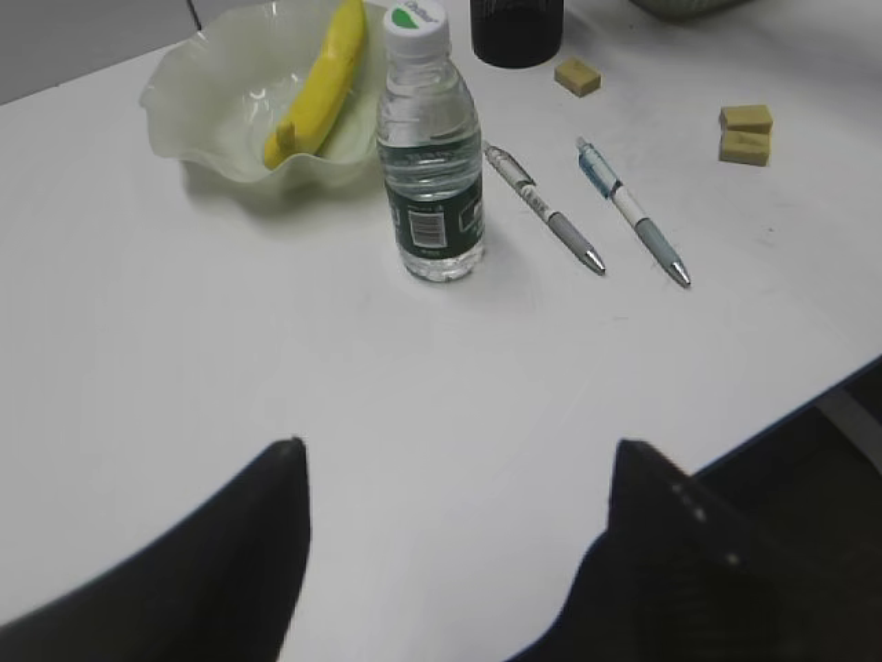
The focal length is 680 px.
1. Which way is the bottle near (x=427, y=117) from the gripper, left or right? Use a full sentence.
Relative to my fingers, the bottle near (x=427, y=117) is on my left.
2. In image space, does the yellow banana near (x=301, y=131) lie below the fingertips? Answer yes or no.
No.
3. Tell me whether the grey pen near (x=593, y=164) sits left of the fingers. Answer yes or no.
No.
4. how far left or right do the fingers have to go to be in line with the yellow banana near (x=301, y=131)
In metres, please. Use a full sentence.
To line the gripper up with the yellow banana near (x=301, y=131), it needs to move 0.105 metres to the left.
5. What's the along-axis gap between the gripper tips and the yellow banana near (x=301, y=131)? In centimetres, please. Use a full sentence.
The yellow banana near (x=301, y=131) lies ahead of the gripper tips, along the gripper axis, by 39.6 centimetres.
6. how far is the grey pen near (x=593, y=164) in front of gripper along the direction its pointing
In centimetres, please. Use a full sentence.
The axial distance from the jaws to the grey pen near (x=593, y=164) is 38.6 centimetres.
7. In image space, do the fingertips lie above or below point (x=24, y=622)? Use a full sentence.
The fingertips appear above point (x=24, y=622) in the photo.
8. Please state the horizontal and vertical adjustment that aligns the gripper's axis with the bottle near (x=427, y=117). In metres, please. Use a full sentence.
The sideways and vertical offset from the gripper's axis to the bottle near (x=427, y=117) is 0.011 metres to the left and 0.037 metres up.
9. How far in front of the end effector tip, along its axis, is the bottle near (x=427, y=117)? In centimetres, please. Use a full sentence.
In the gripper's forward direction, the gap from the tips to the bottle near (x=427, y=117) measures 25.7 centimetres.
